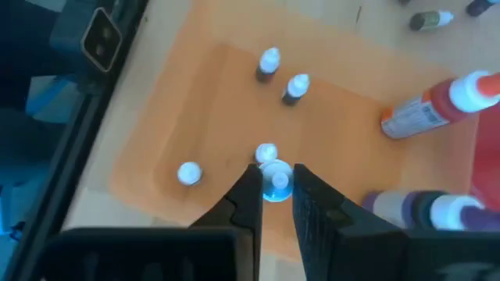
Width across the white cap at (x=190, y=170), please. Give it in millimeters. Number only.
18

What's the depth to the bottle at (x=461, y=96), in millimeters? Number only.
183

